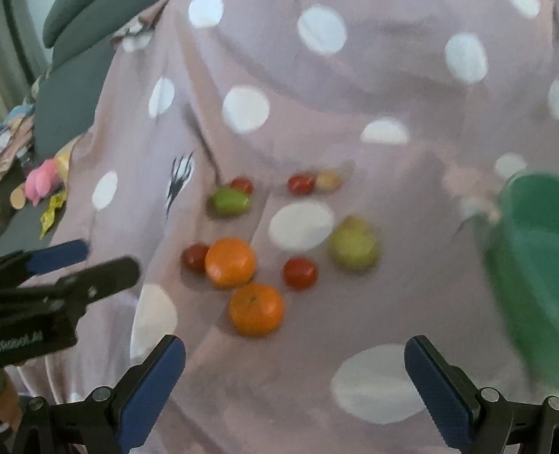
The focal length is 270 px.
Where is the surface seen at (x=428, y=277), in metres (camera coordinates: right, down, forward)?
(0.117, 0.037, 0.188)

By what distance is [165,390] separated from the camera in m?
0.080

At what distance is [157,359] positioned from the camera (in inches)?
3.20

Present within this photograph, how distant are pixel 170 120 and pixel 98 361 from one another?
336 mm

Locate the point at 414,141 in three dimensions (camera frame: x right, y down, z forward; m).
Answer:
(0.186, -0.125, 0.336)

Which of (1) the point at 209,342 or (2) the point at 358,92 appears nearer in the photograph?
(1) the point at 209,342

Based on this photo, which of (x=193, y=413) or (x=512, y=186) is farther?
(x=512, y=186)

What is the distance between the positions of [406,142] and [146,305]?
1.210 ft

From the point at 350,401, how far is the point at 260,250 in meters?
0.170

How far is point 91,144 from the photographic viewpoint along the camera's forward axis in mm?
404

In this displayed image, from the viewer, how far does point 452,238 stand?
0.196 metres

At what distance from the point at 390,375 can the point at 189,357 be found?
0.137 metres

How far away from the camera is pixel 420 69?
0.284 metres

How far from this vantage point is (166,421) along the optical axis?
144mm

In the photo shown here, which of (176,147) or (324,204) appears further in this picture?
(176,147)

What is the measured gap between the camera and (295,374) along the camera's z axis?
0.152m

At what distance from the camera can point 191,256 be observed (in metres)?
0.251
